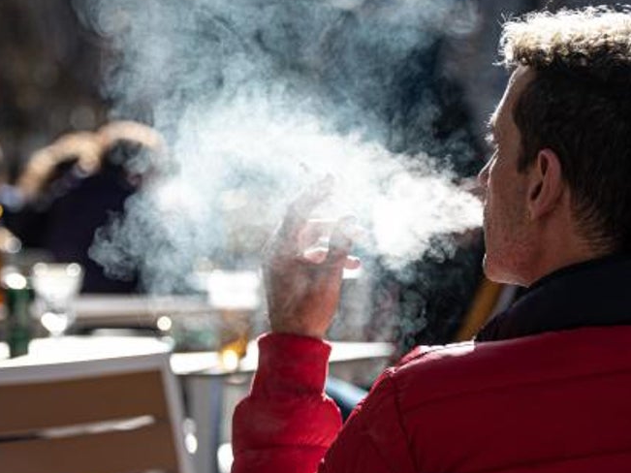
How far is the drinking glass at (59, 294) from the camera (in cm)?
518.0
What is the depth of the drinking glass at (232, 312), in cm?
460.5
